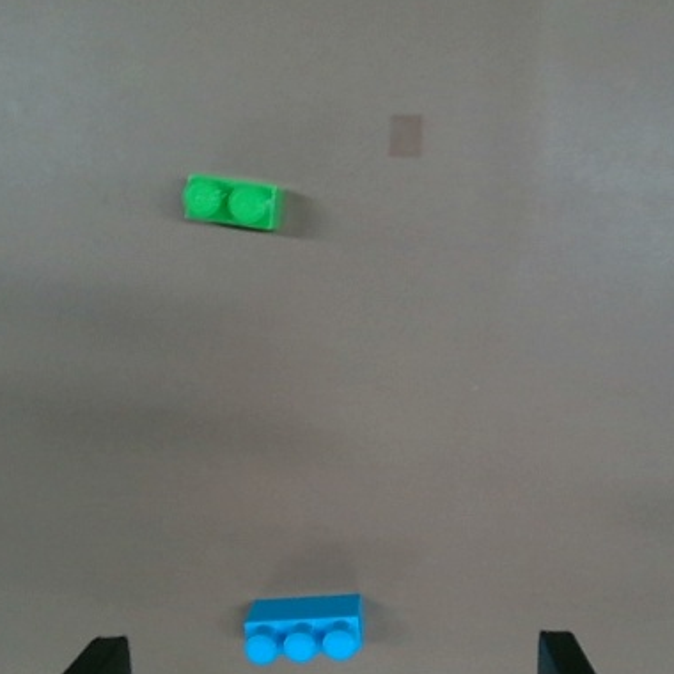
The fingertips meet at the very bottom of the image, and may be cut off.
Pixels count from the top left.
[request] Along the approach direction, how far is the block at <298, 626> past the fingertips?
[reply] 0.38 m
[request] For alignment with the block at <298, 626>, would you move the gripper left or right?
[reply] left
